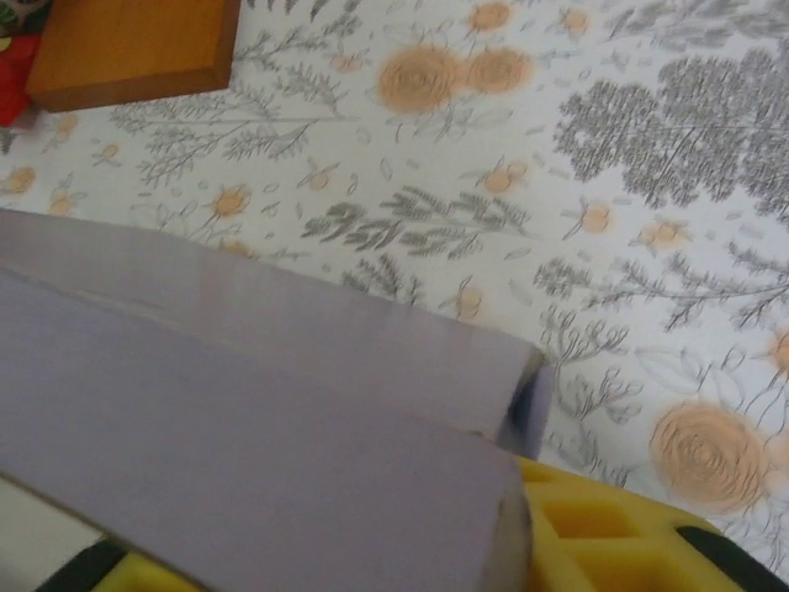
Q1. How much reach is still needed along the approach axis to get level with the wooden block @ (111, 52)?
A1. 24.5 cm forward.

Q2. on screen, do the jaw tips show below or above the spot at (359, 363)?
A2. In the frame, the jaw tips are below the spot at (359, 363).

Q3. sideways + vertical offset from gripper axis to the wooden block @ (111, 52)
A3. Go 16.7 cm to the left and 8.3 cm up.

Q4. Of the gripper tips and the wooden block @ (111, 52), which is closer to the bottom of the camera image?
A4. The gripper tips are nearer the bottom of the camera image than the wooden block @ (111, 52).

